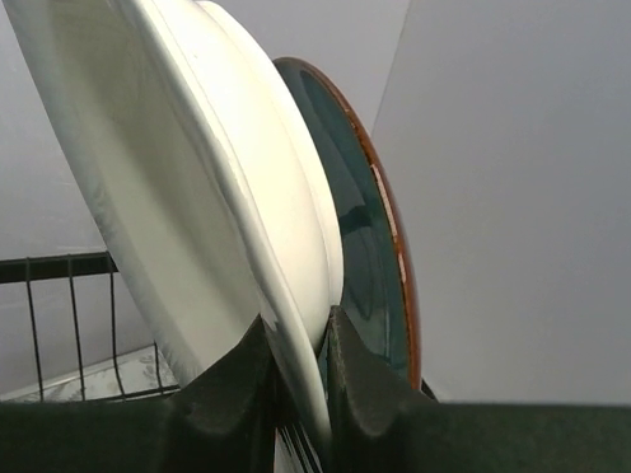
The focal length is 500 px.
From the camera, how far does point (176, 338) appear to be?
0.663 ft

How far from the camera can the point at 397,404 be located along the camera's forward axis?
7.7 centimetres

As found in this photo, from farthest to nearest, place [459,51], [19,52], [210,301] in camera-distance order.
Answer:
1. [459,51]
2. [19,52]
3. [210,301]

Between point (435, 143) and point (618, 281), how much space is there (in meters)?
0.234

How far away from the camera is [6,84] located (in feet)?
1.231

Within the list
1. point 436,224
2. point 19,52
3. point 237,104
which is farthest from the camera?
point 436,224

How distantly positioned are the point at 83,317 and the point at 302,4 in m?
0.383

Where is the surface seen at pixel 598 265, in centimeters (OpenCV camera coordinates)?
(25.0, 2.5, 44.1)

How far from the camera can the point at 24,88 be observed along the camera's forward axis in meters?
0.384

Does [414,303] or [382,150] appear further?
[382,150]

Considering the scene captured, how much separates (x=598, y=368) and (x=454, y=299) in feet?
0.541

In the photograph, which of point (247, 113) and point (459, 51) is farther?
point (459, 51)

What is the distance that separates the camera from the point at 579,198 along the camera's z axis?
0.445 meters

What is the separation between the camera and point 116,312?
522mm

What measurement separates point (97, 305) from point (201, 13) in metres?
0.459

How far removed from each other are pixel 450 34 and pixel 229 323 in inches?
17.62

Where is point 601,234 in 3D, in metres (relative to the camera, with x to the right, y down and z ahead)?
(0.249, -0.002, 0.435)

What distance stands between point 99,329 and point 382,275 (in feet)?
1.484

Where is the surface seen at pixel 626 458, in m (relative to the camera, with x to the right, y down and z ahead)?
(0.020, 0.014, 0.032)

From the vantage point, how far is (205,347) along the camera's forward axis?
195mm

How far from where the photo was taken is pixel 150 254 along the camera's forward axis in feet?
0.641

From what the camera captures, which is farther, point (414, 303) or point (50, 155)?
point (50, 155)

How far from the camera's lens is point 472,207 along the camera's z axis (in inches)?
21.20
